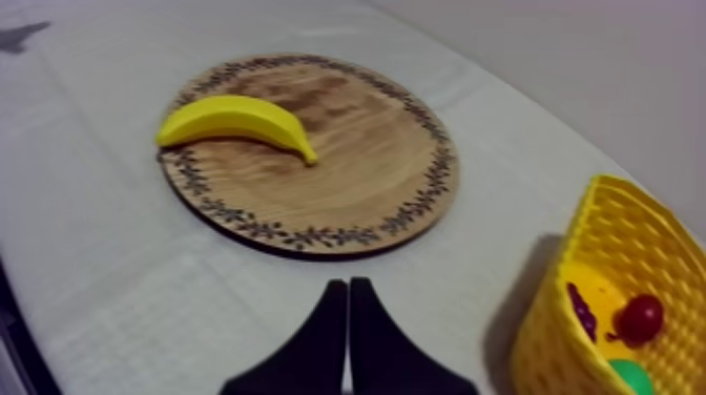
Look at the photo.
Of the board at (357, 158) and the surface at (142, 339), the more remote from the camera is the board at (357, 158).
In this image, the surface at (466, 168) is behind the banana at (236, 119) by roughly 80 millimetres.
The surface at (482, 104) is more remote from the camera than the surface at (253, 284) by 257 millimetres.
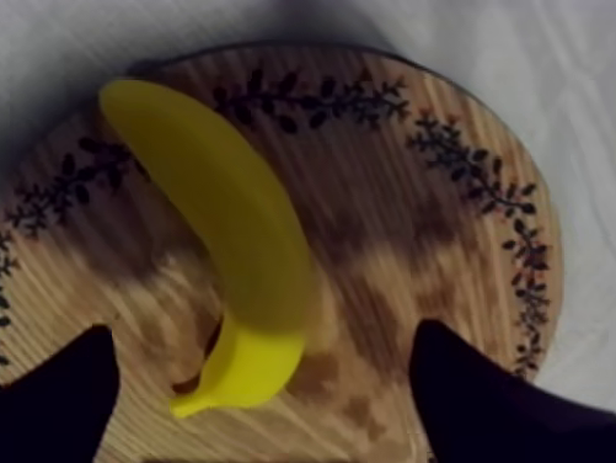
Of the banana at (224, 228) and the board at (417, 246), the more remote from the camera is the board.
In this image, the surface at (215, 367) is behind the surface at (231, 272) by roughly 35 millimetres.
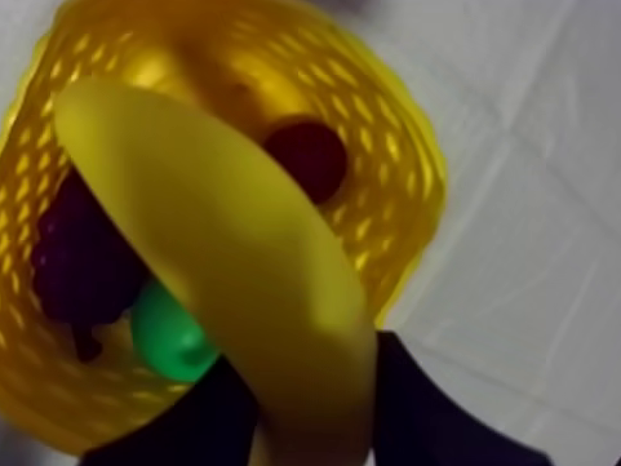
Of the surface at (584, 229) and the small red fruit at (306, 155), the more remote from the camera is the surface at (584, 229).
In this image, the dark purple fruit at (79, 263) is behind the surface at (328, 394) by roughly 120 millimetres.
